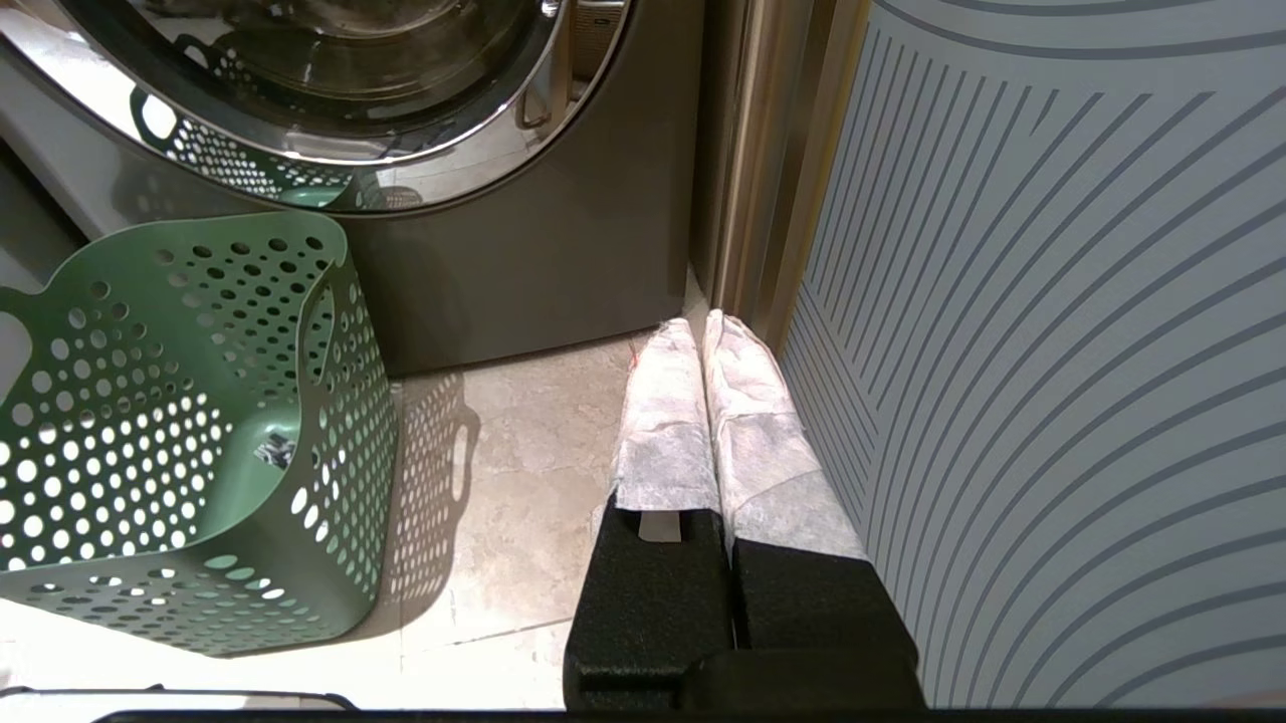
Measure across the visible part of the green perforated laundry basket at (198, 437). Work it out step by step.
Actual size ~ 42.9 cm
Edges: (198, 221), (198, 651)
Size in pixels = 651 - 221 = 430 px
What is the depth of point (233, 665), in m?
0.669
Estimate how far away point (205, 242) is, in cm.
67.4
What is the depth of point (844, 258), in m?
0.365
